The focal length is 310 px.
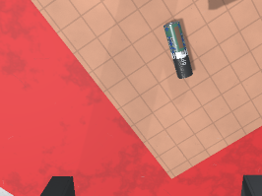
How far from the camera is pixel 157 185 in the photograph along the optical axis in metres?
0.481

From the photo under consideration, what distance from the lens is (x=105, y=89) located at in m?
0.428

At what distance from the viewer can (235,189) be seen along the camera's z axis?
0.479 meters

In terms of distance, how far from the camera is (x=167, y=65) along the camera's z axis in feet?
1.355

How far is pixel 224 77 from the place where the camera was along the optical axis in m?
0.415

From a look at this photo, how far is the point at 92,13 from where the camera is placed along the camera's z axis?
0.395m

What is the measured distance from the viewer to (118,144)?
45.8 cm

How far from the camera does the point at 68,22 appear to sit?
40.0cm

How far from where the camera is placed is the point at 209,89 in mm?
422
